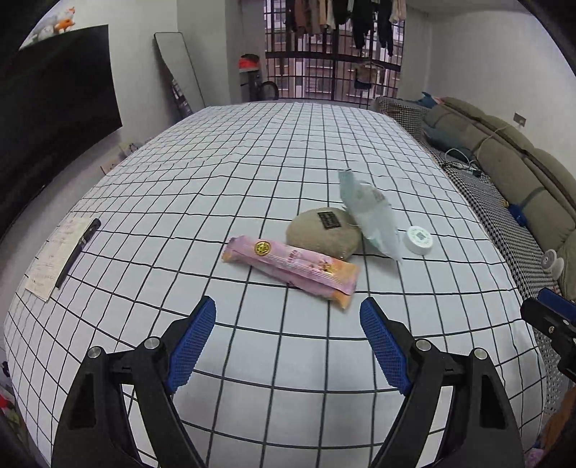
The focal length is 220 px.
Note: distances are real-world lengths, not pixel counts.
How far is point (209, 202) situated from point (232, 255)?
0.409ft

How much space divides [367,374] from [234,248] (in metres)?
0.164

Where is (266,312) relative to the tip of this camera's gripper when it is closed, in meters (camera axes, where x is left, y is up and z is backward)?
(0.019, -0.027, -0.054)

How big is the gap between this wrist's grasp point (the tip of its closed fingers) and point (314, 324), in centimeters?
6.2

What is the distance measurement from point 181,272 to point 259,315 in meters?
0.099

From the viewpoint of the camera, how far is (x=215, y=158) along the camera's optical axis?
0.402 meters

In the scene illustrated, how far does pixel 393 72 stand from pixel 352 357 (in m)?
4.166

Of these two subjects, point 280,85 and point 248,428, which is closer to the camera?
point 248,428

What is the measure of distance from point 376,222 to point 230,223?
0.168 m

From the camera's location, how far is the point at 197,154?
430 mm

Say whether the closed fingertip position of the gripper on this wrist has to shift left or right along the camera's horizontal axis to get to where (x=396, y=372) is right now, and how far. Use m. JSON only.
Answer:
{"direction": "right", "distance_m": 0.041}

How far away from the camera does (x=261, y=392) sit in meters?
0.135

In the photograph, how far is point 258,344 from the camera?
0.163 meters

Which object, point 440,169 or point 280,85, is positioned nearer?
point 440,169

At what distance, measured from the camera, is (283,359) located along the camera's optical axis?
155mm

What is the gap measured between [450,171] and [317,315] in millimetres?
1387

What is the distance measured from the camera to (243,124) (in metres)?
0.578

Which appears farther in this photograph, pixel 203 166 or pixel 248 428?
pixel 203 166

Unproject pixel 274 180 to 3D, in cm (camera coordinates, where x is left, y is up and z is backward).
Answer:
(2.2, 9.5, -33.6)

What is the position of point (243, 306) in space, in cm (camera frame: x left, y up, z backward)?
(4.0, -5.8, -18.7)

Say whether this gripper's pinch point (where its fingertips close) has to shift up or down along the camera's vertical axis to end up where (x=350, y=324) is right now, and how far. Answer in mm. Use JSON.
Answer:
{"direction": "down", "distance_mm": 37}

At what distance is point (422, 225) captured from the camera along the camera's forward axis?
0.265 m

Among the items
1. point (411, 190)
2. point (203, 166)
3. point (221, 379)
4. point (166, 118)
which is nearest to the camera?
point (221, 379)

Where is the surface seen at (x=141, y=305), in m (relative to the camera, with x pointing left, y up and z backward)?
(0.148, -0.065, -0.181)

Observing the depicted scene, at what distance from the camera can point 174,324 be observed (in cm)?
8.2

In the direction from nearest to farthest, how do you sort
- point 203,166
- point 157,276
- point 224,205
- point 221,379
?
point 221,379
point 157,276
point 224,205
point 203,166

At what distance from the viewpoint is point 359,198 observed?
185 mm
